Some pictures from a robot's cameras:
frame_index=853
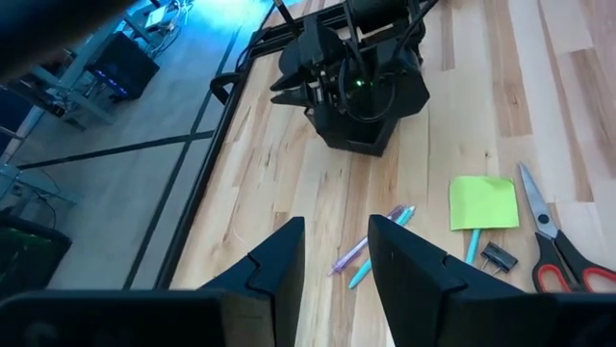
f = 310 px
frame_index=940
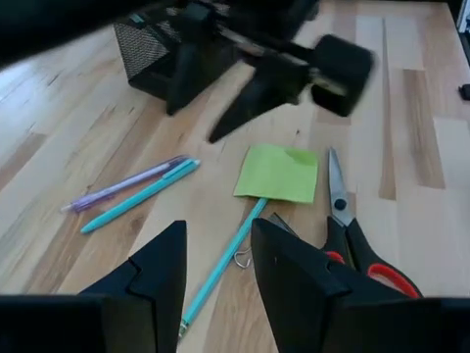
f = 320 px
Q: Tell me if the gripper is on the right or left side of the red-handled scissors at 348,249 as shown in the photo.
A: left
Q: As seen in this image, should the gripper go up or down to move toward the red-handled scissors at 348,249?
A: down
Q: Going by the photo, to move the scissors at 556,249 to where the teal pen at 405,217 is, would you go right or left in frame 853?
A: left
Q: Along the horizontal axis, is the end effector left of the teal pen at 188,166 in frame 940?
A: no
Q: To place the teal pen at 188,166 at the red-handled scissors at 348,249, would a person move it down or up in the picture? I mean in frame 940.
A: down
